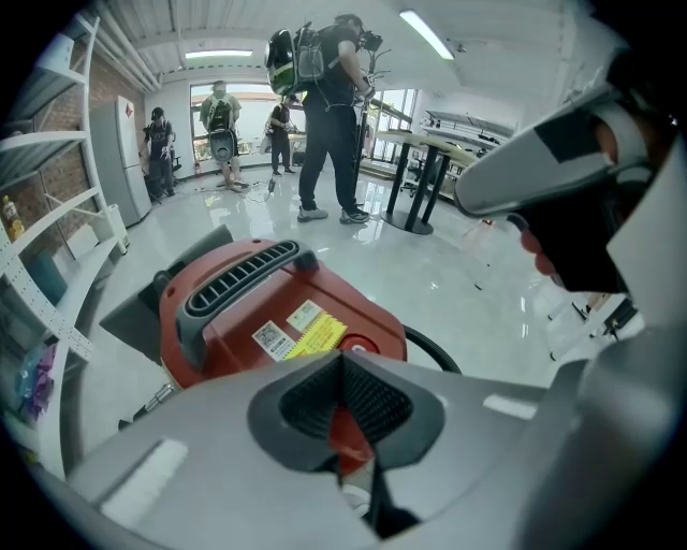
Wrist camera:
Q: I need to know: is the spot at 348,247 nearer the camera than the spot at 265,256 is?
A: No.
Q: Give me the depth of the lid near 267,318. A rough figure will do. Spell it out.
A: Five inches.
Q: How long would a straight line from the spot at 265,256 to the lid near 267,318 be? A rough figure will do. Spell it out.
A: Two inches.
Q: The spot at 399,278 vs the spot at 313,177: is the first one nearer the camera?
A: Yes.
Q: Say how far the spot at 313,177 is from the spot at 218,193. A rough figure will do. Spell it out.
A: Sixty-four inches.
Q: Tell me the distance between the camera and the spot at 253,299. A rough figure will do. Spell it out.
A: Five inches.
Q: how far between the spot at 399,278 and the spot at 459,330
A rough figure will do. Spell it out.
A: Fifteen inches.
